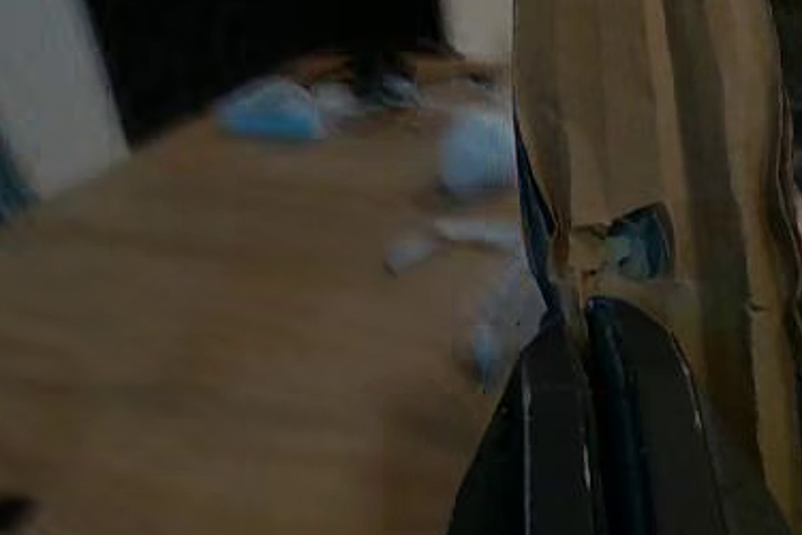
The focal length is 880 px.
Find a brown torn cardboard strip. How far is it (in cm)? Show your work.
Position in the image: (651, 99)
Endpoints: (551, 250), (792, 211)
Span in the image = √((792 - 551)² + (250 - 211)²) = 244 px
Actual span ≈ 3.5 cm
Distance from the camera = focal length · actual span / span in the image = 880 · 3.5 / 244 = 12.6 cm
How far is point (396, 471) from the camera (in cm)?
29.7
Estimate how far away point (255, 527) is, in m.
0.280
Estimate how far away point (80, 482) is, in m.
0.308
